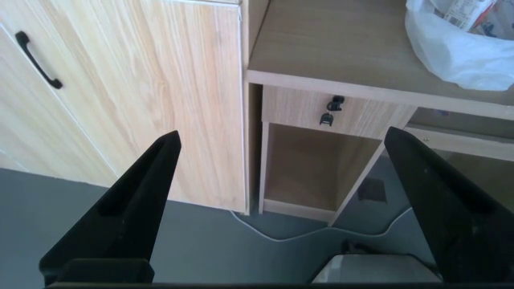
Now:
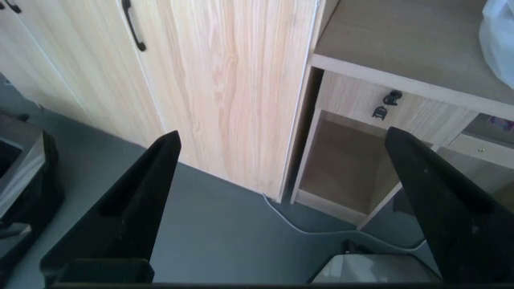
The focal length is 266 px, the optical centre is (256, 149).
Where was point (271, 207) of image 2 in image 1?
[240, 222]
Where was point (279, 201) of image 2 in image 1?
[247, 214]
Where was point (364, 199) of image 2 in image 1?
[329, 196]
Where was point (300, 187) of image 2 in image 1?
[266, 197]
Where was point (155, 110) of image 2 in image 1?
[92, 146]
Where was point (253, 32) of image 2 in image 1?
[178, 55]
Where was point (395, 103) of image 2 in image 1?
[339, 108]
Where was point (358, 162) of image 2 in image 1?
[318, 159]
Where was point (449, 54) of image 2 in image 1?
[382, 51]
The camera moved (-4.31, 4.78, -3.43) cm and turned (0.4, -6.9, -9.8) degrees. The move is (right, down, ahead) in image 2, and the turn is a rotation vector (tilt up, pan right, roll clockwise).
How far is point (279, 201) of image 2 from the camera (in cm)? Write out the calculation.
Same point in image 1: (247, 214)
Lens distortion: small
Corrected for the turn = (247, 214) rotated by (-0.4, 6.9, 9.8) degrees = (268, 216)
Shift in y = 216 − 201 = 15 px
Pixels from centre = 216 − 149 = 67 px
Depth = (focal length × move down − pixels from centre × move ahead) ÷ shift = (266 × 4.78 − 67 × (-3.43)) ÷ 15 = (1271.48 − (-229.81)) ÷ 15 = 1501.29 ÷ 15 = 100.1 cm
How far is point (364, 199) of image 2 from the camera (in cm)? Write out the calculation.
Same point in image 1: (329, 196)
Lens distortion: small
Corrected for the turn = (329, 196) rotated by (-0.4, 6.9, 9.8) degrees = (355, 215)
Shift in y = 215 − 199 = 16 px
Pixels from centre = 215 − 149 = 66 px
Depth = (focal length × move down − pixels from centre × move ahead) ÷ shift = (266 × 4.78 − 66 × (-3.43)) ÷ 16 = (1271.48 − (-226.38)) ÷ 16 = 1497.86 ÷ 16 = 93.6 cm
